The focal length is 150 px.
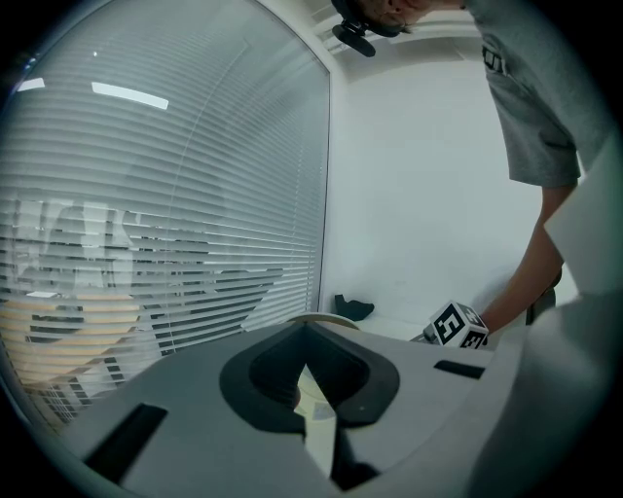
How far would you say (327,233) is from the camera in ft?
2.36

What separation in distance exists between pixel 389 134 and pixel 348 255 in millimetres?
660

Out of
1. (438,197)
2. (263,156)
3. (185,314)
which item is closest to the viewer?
(185,314)

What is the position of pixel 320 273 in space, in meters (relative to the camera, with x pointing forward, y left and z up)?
(0.685, -0.045, -0.122)

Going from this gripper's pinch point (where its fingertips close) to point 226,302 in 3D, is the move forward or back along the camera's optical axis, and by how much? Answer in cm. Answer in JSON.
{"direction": "forward", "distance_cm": 22.3}

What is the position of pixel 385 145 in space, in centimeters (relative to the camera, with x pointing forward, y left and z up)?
(59.8, -37.2, 51.2)

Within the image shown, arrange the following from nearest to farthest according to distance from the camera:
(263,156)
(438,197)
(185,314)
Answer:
(185,314) < (263,156) < (438,197)

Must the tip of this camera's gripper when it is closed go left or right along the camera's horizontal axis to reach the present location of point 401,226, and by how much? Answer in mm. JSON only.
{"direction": "right", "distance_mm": 392}

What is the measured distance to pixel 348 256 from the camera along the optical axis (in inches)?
27.57

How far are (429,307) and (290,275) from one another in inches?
24.68

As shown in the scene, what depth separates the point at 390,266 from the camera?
24.08 inches

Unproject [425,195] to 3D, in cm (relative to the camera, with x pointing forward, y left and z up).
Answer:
(53.2, -50.5, 23.0)

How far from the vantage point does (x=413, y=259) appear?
0.57 metres

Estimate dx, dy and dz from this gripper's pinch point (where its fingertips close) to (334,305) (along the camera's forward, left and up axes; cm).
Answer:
(59.7, -10.9, -23.9)

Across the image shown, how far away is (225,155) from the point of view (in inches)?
12.08

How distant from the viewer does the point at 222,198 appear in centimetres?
31.8

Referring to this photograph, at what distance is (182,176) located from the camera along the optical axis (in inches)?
9.29

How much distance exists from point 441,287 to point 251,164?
854mm

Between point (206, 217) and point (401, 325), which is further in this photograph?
point (401, 325)

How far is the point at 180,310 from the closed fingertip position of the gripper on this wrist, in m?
0.33

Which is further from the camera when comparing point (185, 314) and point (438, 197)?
point (438, 197)

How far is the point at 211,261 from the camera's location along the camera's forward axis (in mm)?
307

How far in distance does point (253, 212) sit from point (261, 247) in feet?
0.34

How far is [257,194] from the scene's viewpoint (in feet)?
1.31

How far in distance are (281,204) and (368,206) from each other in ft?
1.35

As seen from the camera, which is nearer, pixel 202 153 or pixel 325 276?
pixel 202 153

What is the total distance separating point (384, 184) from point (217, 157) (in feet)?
2.17
